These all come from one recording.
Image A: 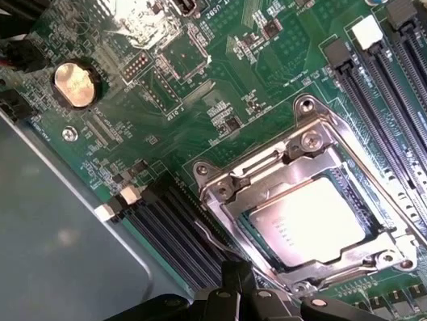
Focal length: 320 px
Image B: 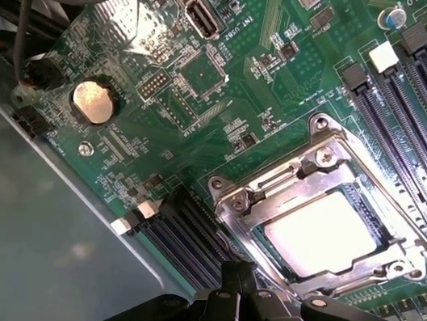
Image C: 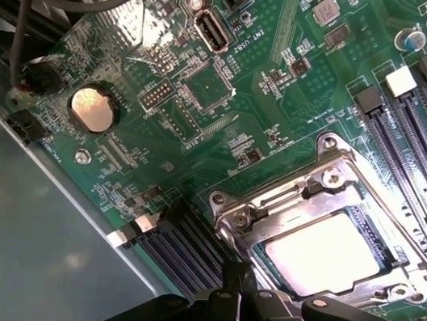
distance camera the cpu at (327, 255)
Depth: 147 millimeters.

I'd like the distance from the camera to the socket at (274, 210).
144 millimeters from the camera.

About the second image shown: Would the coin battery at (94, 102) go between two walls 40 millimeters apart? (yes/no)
yes

